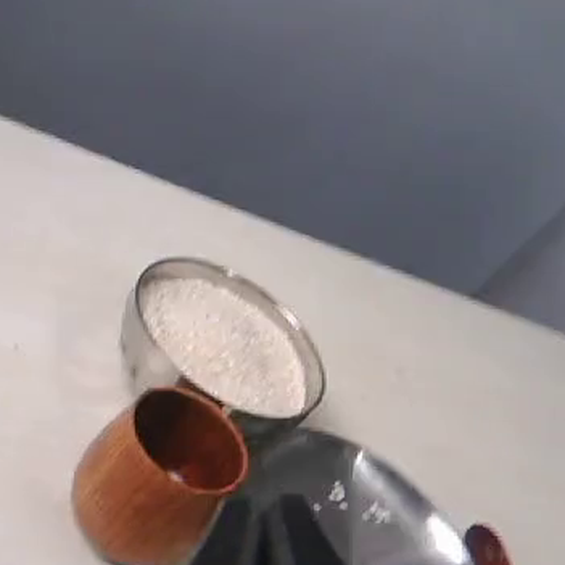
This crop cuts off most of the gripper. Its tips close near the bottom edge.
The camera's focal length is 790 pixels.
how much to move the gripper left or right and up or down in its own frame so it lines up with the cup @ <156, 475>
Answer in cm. left: 4.6 cm, then down: 10.9 cm
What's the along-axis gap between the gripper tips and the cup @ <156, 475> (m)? ~0.214 m
